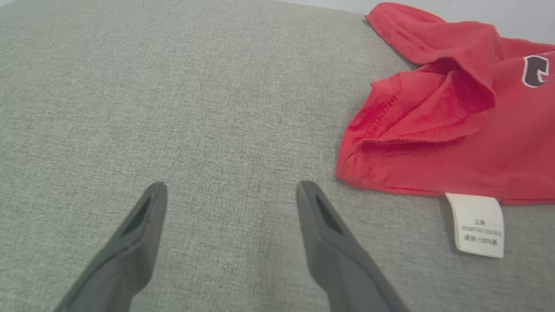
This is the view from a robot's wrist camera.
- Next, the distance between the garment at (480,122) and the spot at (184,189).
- 6.6 in.
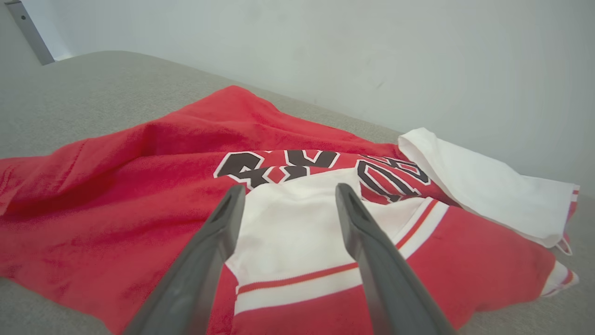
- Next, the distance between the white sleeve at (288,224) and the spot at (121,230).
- 4.6 in.
